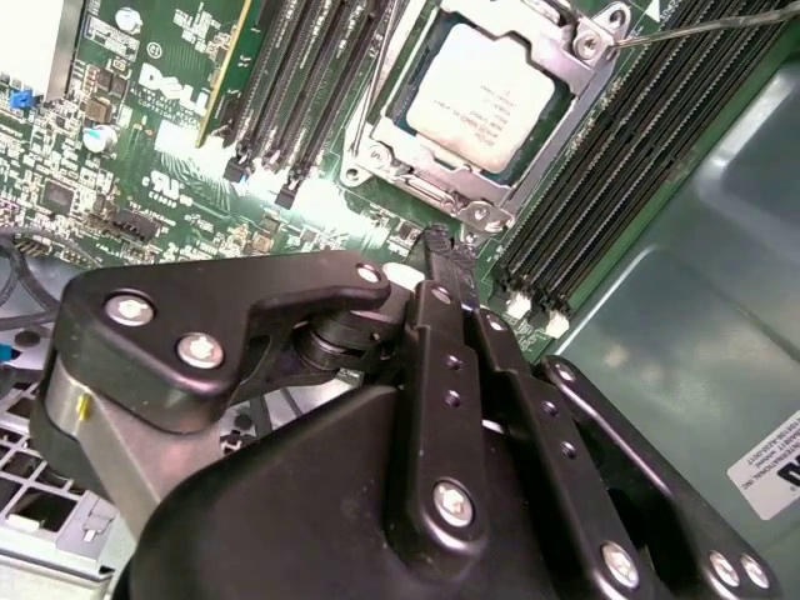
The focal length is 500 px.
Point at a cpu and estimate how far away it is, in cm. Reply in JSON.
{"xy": [481, 94], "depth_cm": 17.6}
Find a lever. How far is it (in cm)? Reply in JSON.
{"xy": [704, 26], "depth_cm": 13.4}
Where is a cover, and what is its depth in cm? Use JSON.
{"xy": [570, 118], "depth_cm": 18.5}
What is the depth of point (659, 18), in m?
0.171
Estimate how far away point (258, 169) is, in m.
0.182
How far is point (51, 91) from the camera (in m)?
0.176
